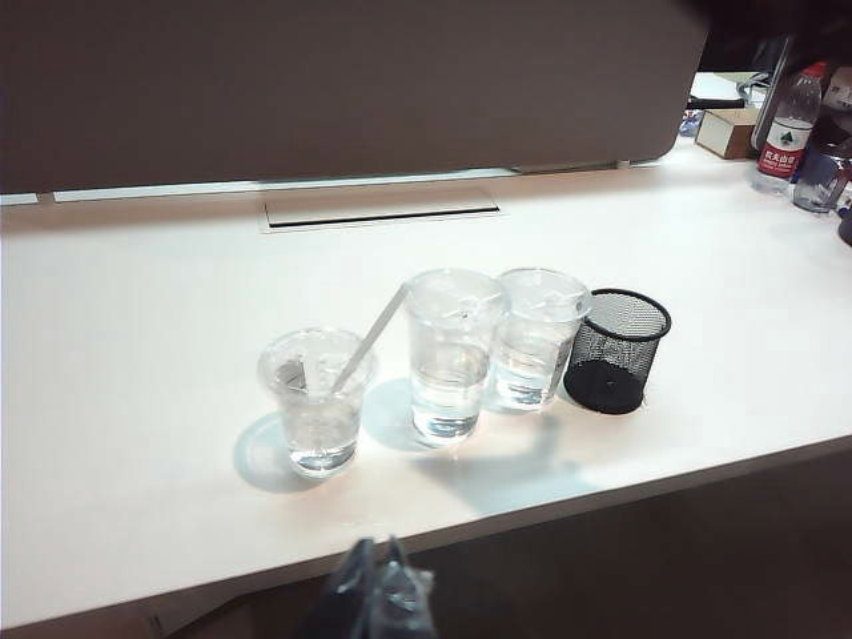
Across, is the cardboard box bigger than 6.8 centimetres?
yep
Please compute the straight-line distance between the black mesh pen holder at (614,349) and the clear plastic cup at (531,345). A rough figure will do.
9 centimetres
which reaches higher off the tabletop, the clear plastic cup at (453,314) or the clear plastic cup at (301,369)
the clear plastic cup at (453,314)
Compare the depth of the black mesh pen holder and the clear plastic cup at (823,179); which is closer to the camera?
the black mesh pen holder
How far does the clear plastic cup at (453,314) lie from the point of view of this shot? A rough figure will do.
50 centimetres
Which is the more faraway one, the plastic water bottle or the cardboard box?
the cardboard box
